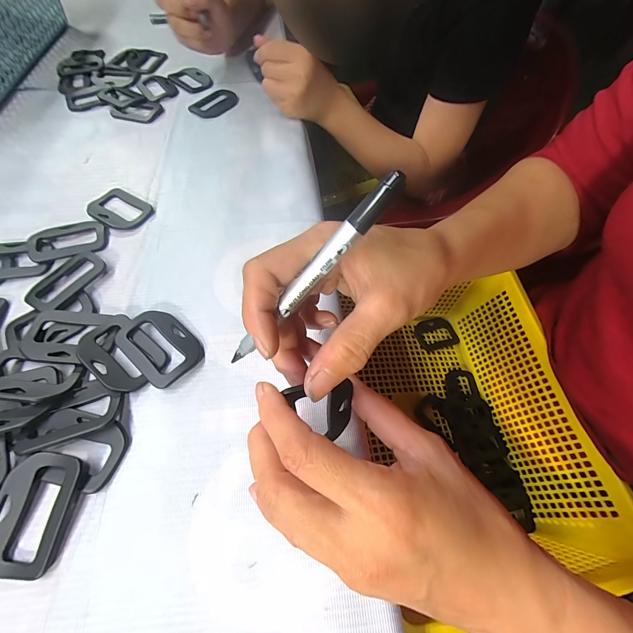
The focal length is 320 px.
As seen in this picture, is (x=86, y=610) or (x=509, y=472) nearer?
(x=86, y=610)

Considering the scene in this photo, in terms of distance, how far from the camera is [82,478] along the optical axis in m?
0.188

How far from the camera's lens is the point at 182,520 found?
18.1cm

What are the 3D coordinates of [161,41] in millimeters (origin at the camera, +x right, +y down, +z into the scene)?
(-355, -631, 722)

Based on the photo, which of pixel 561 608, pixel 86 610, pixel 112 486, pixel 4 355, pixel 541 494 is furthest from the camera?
pixel 541 494

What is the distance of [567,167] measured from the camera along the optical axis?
0.254m

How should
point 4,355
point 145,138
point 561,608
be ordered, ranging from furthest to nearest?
point 145,138 → point 4,355 → point 561,608

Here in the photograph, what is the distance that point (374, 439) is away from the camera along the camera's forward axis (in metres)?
0.161

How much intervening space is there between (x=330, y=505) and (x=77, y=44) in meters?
0.745

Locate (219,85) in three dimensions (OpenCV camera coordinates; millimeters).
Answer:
(-132, -315, 429)

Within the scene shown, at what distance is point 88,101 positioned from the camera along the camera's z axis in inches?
15.84

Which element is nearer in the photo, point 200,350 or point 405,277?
point 405,277

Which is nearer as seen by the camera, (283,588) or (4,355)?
(283,588)

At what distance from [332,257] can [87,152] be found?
1.262 feet

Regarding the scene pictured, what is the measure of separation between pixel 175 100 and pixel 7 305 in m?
0.318

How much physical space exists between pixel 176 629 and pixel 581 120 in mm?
422

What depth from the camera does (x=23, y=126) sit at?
15.08 inches

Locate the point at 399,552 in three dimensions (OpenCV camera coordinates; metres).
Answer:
(0.030, 0.086, 0.114)

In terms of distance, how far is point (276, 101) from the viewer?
0.371 meters

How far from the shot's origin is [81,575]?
0.552ft

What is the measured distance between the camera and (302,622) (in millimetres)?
158

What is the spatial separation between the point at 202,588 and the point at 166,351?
0.144m

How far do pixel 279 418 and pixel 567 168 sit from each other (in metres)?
0.297
